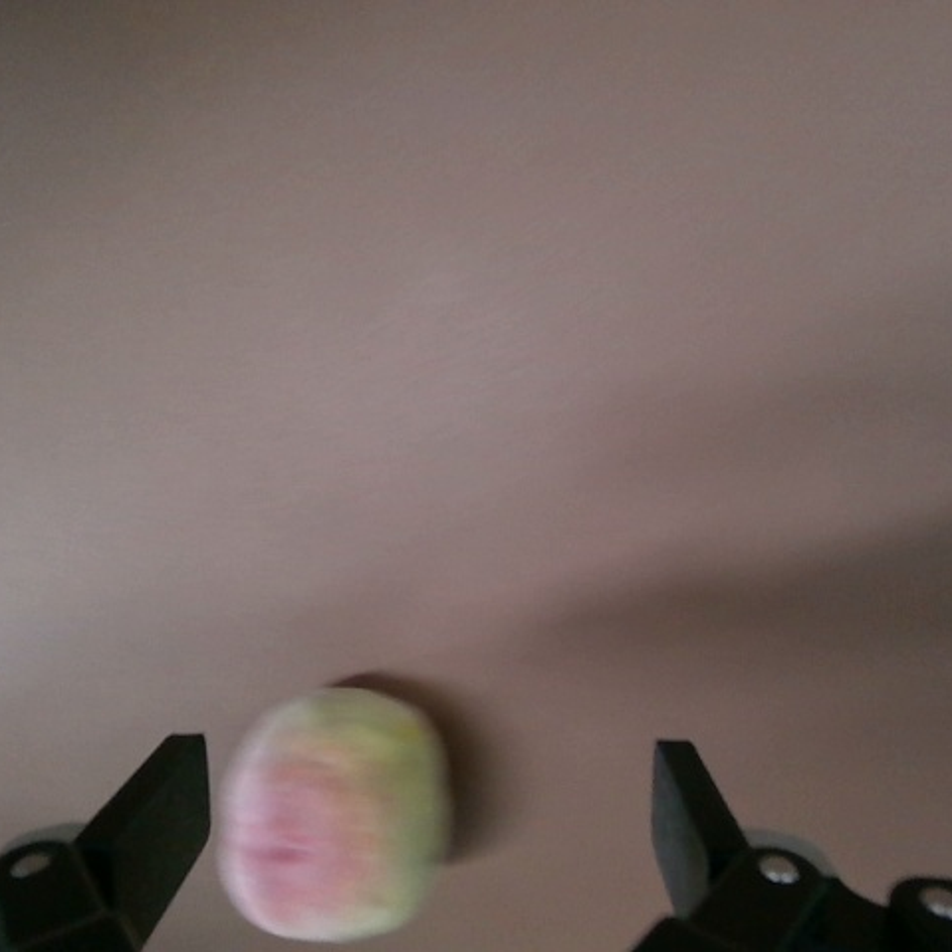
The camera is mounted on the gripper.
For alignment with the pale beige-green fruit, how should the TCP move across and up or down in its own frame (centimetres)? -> Left: 3.4 centimetres, down: 5.0 centimetres
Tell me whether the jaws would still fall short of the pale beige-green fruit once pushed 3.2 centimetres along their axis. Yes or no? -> Yes
